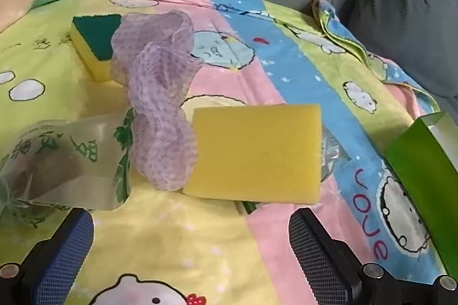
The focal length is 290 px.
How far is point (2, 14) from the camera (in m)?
0.29
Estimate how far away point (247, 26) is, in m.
0.47
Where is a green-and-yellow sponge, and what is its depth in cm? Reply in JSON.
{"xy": [91, 34], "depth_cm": 27.8}
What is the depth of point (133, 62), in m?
0.14
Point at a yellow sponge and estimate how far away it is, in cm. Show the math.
Pixel: (256, 153)
Edges: (251, 200), (254, 106)
Size in pixels = √((254 - 251)² + (200 - 106)²) = 94 px
Real size ≈ 6.3 cm
Depth = focal length · real size / size in pixels = 290 · 6.3 / 94 = 19.4 cm
